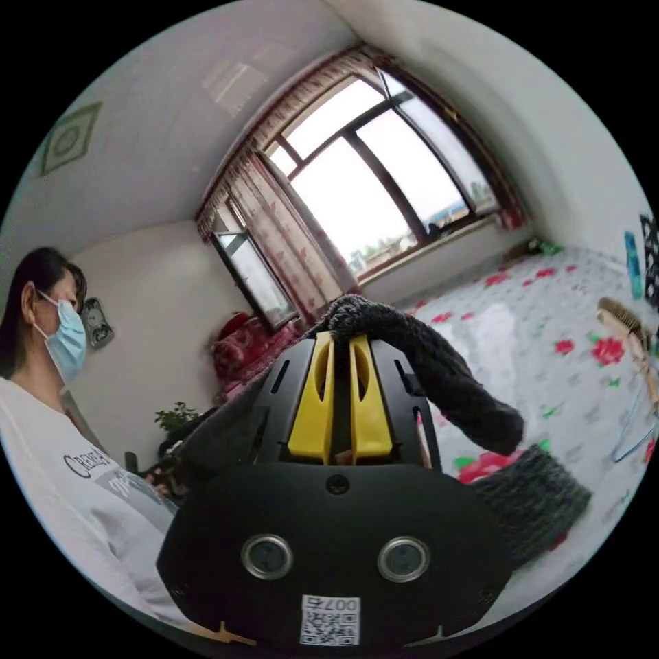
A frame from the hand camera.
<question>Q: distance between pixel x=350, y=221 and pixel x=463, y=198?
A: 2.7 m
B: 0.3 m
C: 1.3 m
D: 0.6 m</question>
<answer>C</answer>
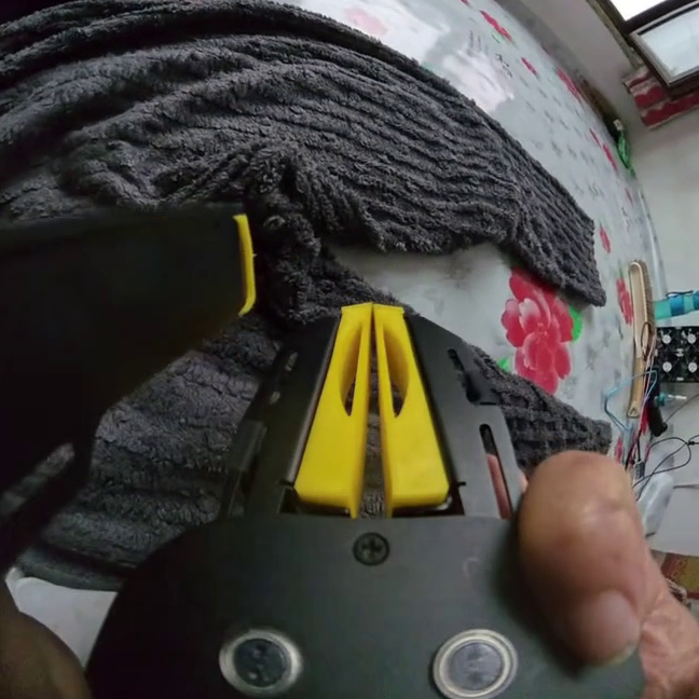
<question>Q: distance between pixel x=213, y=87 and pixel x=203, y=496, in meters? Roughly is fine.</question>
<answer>0.3 m</answer>
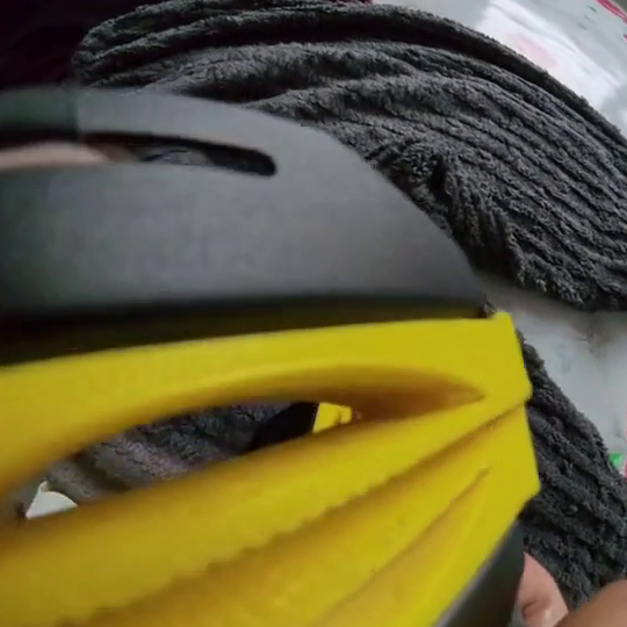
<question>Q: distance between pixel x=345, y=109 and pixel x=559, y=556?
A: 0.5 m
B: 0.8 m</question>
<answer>A</answer>
